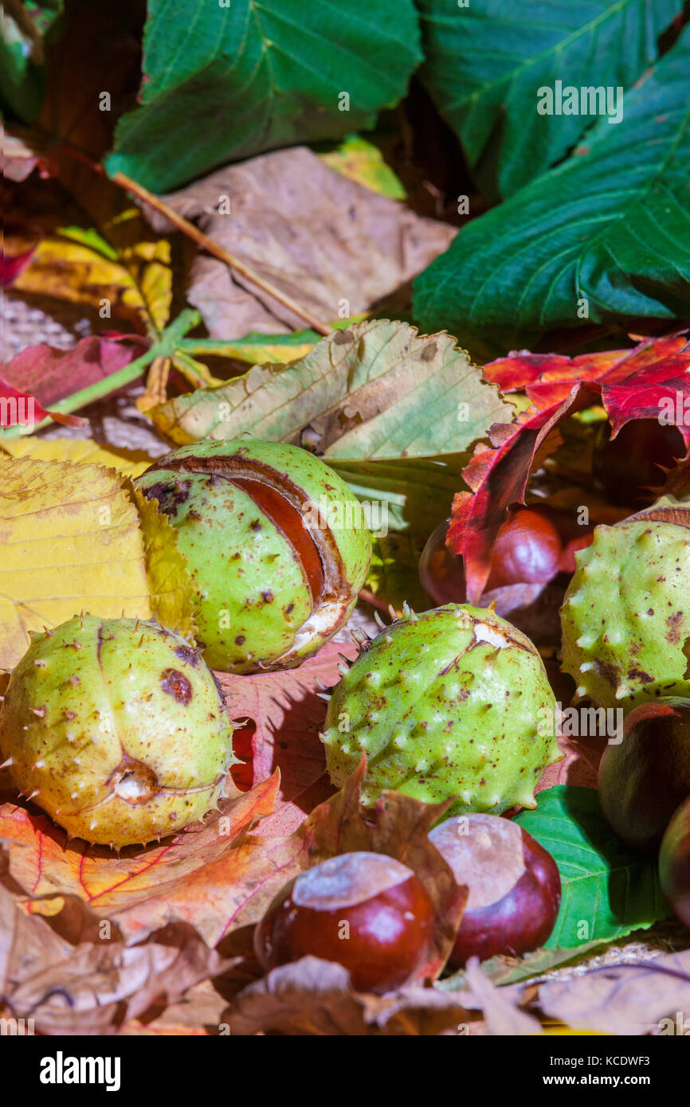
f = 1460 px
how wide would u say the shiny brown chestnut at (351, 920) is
30 mm

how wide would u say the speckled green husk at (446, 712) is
44 mm

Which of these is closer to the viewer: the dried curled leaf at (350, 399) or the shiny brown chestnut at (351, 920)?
the shiny brown chestnut

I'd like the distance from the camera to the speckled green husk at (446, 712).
281 mm

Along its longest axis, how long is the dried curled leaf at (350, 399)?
81 mm

